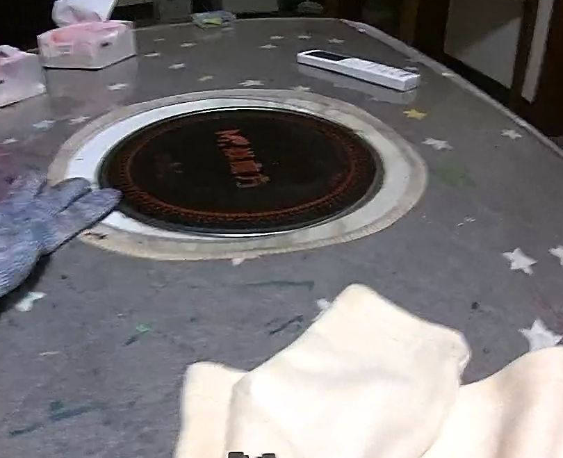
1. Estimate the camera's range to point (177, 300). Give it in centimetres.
Somewhere near 28cm.
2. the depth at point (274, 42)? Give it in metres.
Close to 0.77m.
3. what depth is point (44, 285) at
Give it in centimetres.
It's about 29cm away.
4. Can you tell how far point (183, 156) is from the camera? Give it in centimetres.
44cm.
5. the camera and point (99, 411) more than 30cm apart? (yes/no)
No
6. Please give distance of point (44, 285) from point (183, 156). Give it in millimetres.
About 189mm, straight-line.
